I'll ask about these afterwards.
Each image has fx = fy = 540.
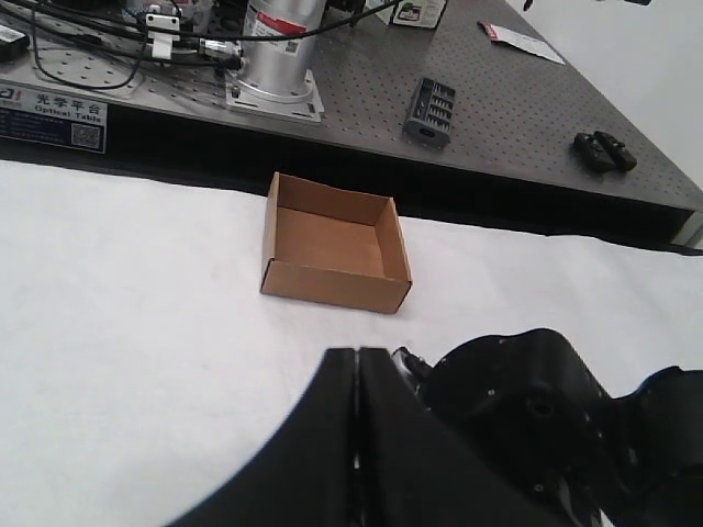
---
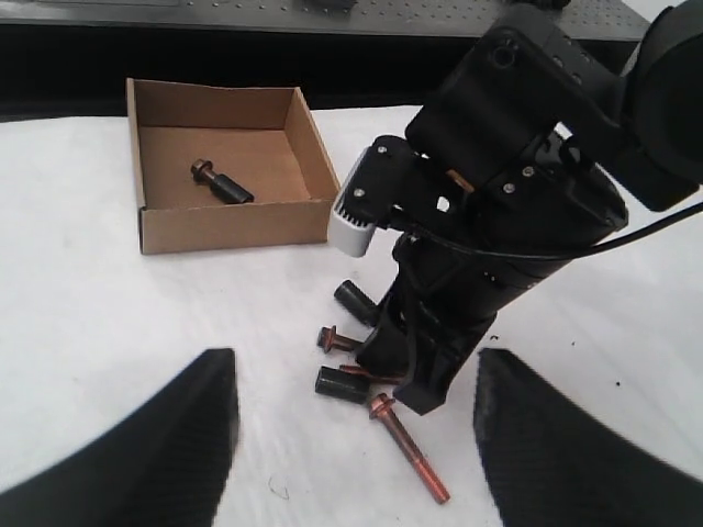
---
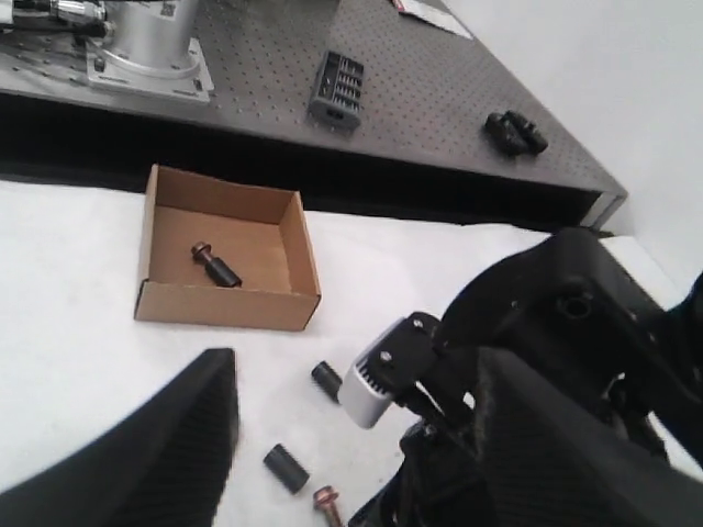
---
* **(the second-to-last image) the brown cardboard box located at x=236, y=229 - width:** 153 mm.
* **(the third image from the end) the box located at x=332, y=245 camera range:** 647 mm.
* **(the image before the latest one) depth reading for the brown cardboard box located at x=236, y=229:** 412 mm.
